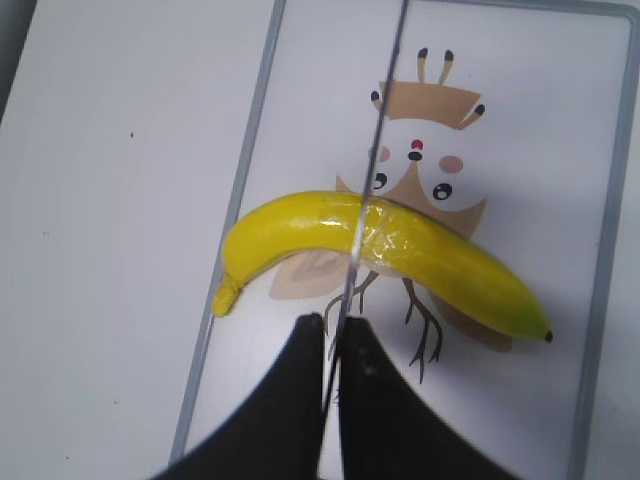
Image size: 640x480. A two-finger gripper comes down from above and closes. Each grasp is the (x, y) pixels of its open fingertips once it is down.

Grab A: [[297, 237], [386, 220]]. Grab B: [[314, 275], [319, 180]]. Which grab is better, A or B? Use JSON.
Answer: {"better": "B", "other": "too_narrow"}

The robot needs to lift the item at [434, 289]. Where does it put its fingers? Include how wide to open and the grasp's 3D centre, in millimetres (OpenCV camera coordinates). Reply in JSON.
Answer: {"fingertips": [[367, 288], [372, 185]], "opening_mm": 61, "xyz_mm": [29, 8, 288]}

